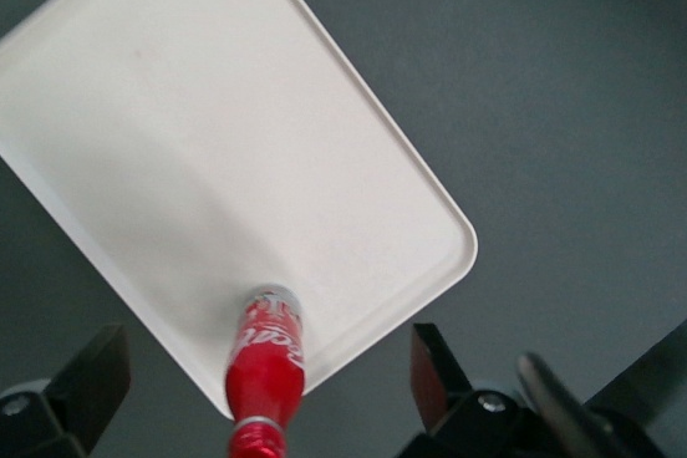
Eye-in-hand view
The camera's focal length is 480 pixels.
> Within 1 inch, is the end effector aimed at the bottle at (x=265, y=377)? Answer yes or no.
no
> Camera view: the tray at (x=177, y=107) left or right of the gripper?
left
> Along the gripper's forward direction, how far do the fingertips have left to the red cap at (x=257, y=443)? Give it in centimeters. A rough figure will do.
5 centimeters
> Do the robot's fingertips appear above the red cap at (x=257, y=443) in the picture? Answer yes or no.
yes
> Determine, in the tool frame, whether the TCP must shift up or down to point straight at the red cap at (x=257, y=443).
down
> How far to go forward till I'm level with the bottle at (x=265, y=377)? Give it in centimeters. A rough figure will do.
9 centimeters
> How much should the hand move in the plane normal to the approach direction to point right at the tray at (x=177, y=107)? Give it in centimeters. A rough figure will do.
8 centimeters to the left, 7 centimeters up
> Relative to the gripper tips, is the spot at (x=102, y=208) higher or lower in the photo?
higher
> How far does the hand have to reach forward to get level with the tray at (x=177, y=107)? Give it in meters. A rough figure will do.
0.23 meters
